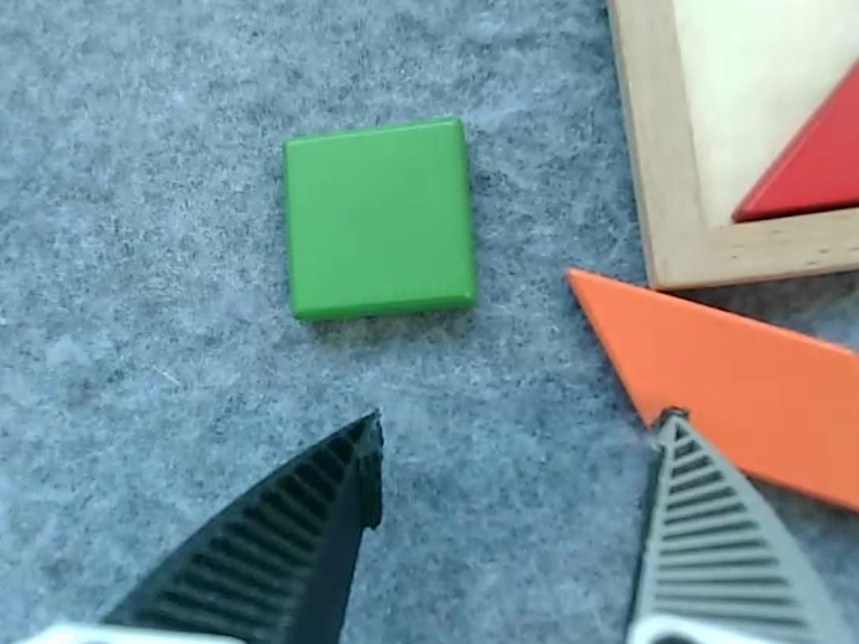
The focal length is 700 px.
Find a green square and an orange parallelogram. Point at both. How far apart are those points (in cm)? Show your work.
Green square: pixel (379, 219), depth ≈ 12.9 cm
Orange parallelogram: pixel (758, 385), depth ≈ 11.7 cm
Difference in the image plane ≈ 7.0 cm
Depth difference = 12.9 − 11.7 = 1.2 cm
Distance = √(difference in the image plane² + depth difference²) = √(7.0² + 1.2²) = 7.1 cm
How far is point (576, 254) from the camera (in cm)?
13.2
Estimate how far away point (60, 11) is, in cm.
15.2
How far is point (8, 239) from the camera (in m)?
0.149
